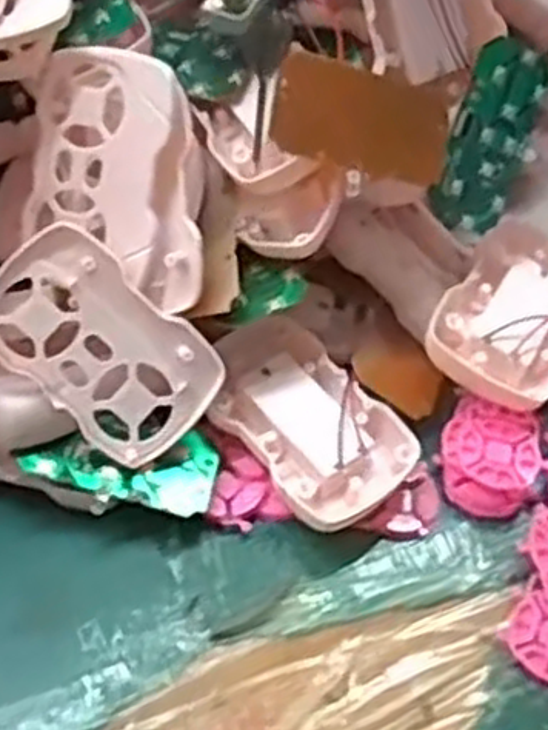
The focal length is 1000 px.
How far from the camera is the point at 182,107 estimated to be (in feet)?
1.160

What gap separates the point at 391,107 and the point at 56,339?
0.502 feet

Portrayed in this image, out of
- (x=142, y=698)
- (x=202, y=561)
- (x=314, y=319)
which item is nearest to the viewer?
(x=142, y=698)

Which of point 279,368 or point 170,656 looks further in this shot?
point 279,368

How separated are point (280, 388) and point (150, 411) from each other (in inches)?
2.19

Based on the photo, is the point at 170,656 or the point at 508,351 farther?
the point at 508,351

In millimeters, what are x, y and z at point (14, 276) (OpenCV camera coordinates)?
(-92, -32, 352)

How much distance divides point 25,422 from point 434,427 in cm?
16.1

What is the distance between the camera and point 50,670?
34.4 centimetres

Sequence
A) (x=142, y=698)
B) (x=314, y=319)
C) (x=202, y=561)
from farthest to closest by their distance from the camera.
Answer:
(x=314, y=319), (x=202, y=561), (x=142, y=698)

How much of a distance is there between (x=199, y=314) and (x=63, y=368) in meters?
0.053

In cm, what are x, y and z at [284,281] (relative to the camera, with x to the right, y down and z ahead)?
(0.4, -3.3, 38.6)

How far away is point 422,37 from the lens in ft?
1.233

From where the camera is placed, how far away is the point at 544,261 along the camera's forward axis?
1.429ft

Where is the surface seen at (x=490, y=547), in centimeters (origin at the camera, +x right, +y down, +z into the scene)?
(8.0, 6.7, 38.3)

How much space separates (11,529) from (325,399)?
12.9 cm

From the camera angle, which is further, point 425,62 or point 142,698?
point 425,62

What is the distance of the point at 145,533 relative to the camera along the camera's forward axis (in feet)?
1.239

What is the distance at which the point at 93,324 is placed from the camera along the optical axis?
0.360m

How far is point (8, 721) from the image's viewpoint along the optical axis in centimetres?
33.2

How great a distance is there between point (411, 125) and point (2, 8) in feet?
0.518

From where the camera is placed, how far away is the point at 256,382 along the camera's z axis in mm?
398

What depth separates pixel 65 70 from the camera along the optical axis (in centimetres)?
36.0
